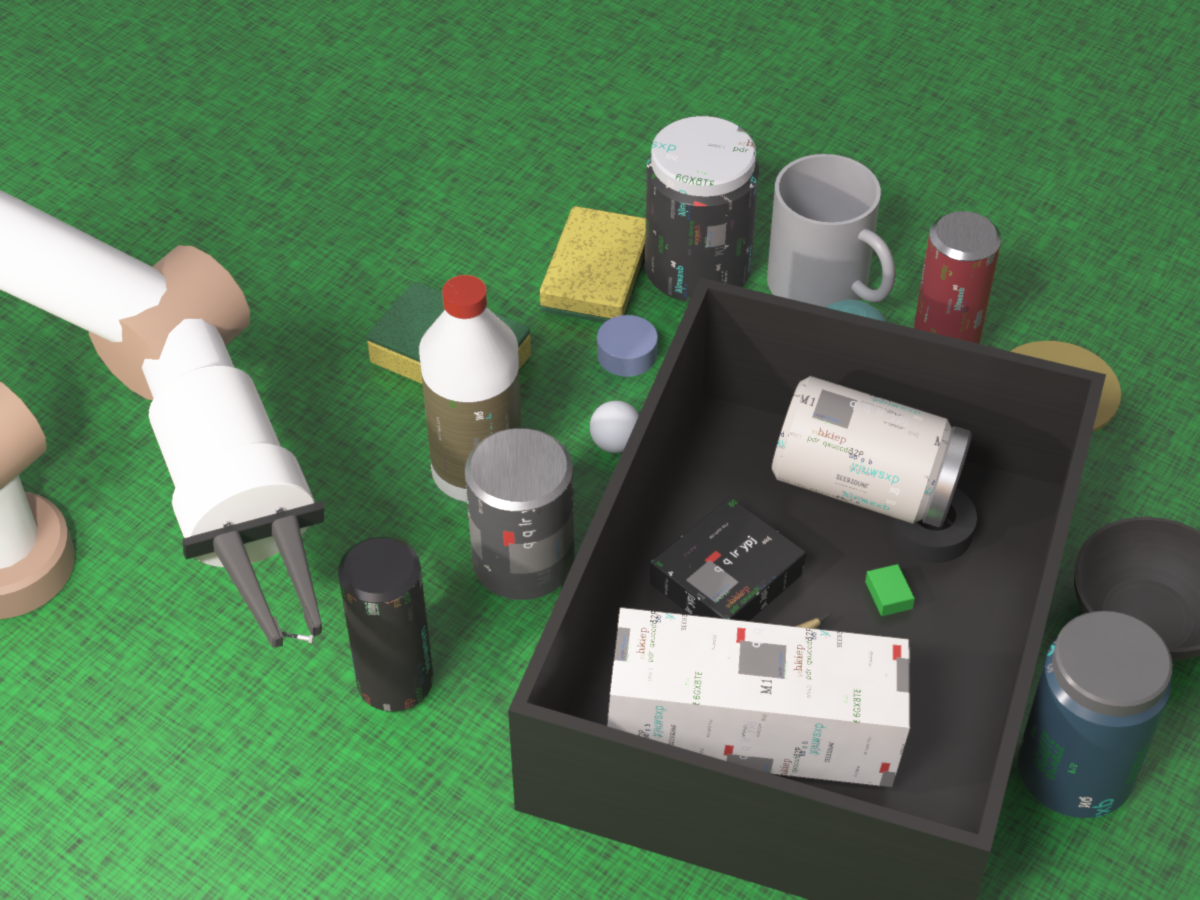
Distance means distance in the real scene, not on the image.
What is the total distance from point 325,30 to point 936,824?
102.3 centimetres

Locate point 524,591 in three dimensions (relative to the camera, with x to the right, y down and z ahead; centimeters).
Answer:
(-5.4, 10.0, 140.5)

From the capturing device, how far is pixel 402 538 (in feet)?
4.77

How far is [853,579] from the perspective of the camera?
4.679 feet

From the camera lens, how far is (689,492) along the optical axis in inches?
58.23

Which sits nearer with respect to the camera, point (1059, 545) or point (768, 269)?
point (1059, 545)

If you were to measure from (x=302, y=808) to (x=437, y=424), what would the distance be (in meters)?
0.29

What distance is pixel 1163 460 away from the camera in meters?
1.50

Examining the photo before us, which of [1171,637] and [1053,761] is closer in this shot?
[1053,761]

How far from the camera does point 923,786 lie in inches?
51.75

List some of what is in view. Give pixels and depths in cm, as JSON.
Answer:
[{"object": "mug", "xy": [826, 248], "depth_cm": 154.7}, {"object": "cylinder", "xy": [627, 345], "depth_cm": 155.2}]

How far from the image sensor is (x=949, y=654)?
54.46 inches

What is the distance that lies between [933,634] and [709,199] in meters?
0.38

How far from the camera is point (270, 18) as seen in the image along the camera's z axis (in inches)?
73.17

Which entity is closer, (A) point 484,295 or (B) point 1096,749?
(B) point 1096,749

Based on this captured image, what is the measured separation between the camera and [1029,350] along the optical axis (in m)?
1.57

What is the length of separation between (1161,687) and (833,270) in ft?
1.59

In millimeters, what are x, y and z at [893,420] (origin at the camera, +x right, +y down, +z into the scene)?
(206, -21, 1392)
